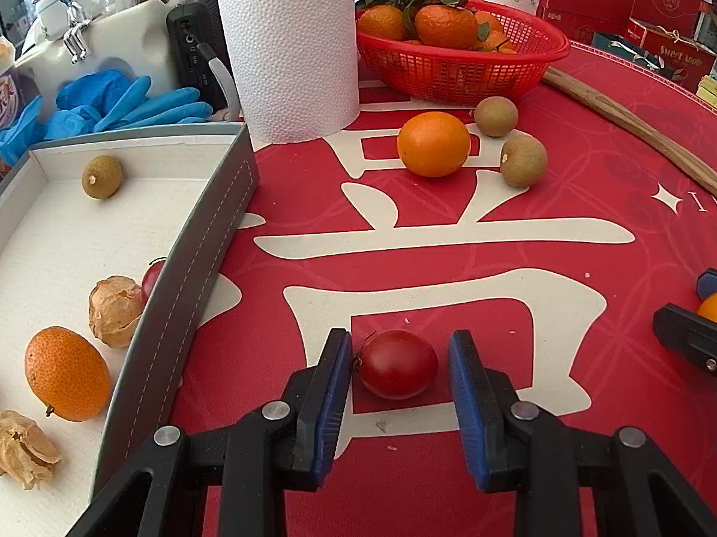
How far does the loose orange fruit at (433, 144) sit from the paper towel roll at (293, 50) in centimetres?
about 8.9cm
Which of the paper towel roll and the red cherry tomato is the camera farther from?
the paper towel roll
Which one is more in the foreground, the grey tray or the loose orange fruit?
the grey tray
